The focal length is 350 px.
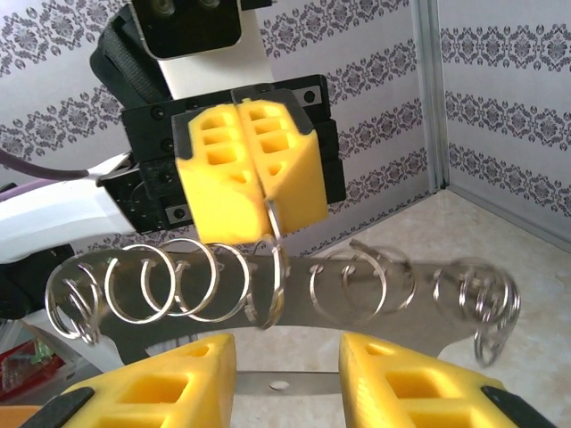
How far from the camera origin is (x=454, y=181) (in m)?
0.928

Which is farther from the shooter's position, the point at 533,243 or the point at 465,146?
the point at 465,146

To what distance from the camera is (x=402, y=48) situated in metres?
0.771

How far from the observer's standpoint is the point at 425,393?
7.1cm

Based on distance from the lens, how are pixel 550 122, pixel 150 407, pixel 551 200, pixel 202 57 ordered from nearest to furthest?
pixel 150 407 < pixel 202 57 < pixel 550 122 < pixel 551 200

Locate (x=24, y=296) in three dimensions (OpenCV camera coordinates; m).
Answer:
(-0.284, 0.086, 0.377)

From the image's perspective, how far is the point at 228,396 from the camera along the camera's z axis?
87mm

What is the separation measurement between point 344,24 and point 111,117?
0.493 m

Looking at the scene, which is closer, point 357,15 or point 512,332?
point 512,332

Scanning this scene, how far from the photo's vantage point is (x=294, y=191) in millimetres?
114

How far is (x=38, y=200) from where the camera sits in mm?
315

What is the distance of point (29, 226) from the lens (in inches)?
12.74

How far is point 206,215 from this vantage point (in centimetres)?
11.9

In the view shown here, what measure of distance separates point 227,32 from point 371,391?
0.503 ft

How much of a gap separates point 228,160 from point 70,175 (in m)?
0.234

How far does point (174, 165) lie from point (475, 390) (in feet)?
0.508

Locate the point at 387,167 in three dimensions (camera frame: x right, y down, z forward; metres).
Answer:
(0.262, -0.130, 0.902)

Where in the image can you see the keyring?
(357, 314)
